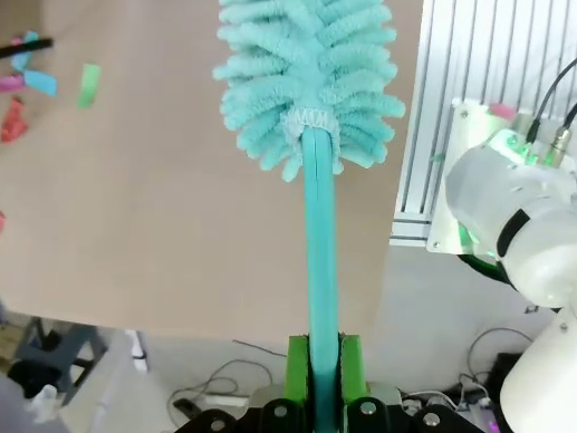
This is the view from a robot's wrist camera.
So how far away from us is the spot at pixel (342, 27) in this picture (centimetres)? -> 12.6 centimetres
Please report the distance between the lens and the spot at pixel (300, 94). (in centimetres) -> 12.6 centimetres
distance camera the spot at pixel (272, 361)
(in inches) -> 69.4 inches
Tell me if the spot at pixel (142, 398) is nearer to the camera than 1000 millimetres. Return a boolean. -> false
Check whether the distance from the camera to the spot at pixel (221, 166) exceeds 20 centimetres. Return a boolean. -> true
